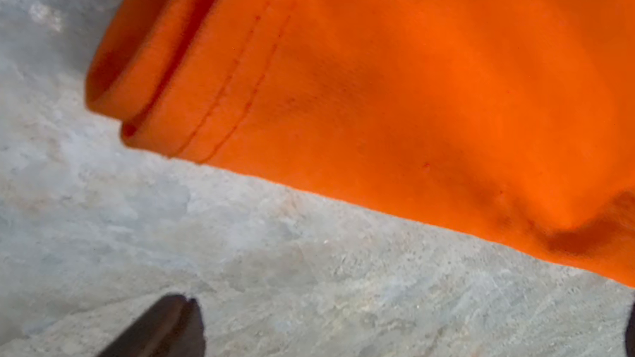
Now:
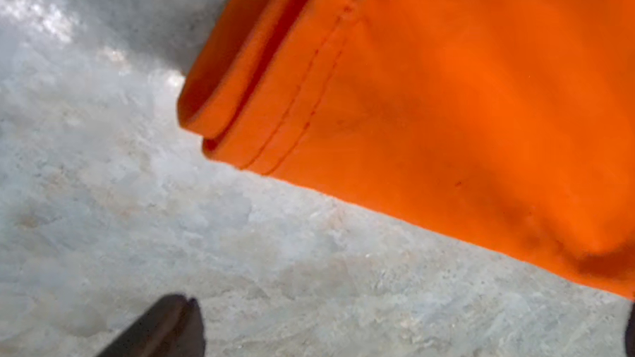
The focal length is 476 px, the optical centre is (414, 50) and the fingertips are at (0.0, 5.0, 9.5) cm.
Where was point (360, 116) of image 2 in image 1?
[312, 93]
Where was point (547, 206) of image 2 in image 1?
[519, 184]
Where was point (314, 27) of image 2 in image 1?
out of view
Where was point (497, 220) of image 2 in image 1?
[466, 201]
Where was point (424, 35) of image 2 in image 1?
out of view
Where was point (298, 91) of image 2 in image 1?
[236, 64]
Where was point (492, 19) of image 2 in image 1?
out of view
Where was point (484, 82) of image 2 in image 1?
[451, 54]
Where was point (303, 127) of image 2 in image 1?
[243, 107]
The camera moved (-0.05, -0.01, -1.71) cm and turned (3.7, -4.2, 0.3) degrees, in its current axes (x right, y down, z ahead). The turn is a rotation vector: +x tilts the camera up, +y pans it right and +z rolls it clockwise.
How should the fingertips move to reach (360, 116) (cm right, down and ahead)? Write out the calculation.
In image 1: (312, 93)
Lens distortion: small
Without the rotation = (312, 93) rotated by (-3.7, 4.2, -0.3) degrees = (348, 124)
Parallax in x = 348 - 360 = -12 px
Pixels from centre = 348 - 414 = -66 px
Depth = (focal length * move right - pixels from centre * move ahead) / parallax = (476 * (-0.05) - (-66) * (-1.71)) / (-12) = (-23.8 - 112.86) / (-12) = -136.66 / (-12) = 11.4 cm
Right of the camera = (x - centre x) * depth / focal length = (360 - 414) * 11.4 / 476 = -1.3 cm
Down from the camera = (y - centre y) * depth / focal length = (116 - 50) * 11.4 / 476 = 1.6 cm
From the fingertips = (right, down, depth) - fingertips = (-1.3, 1.6, 11.4) - (0.0, 5.0, 9.5) = (-1.3, -3.4, 1.9) cm
Between the fingers? no
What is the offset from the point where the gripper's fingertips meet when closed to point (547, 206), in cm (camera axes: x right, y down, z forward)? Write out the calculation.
In image 1: (519, 184)
Lens distortion: small, but non-square pixels can throw off triangulation
Depth ≈ 17.6 cm
Right of the camera ≈ 4.9 cm
Down from the camera ≈ 5.4 cm
From the fingertips = (right, down, depth) - fingertips = (4.9, 5.4, 17.6) - (0.0, 5.0, 9.5) = (4.9, 0.4, 8.1) cm
Between the fingers? no
